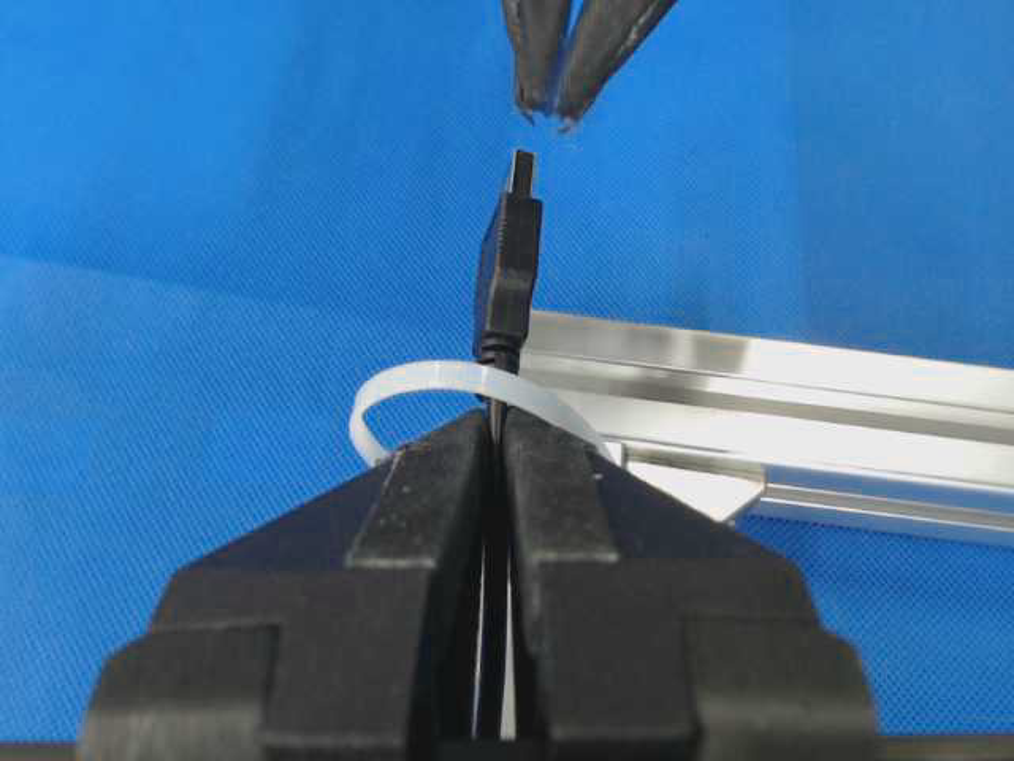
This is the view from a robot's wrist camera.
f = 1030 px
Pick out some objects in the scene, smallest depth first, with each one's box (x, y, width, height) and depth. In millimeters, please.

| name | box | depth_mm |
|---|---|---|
| white cable | [349, 360, 264, 105] | 146 |
| silver metal rail | [521, 311, 493, 233] | 208 |

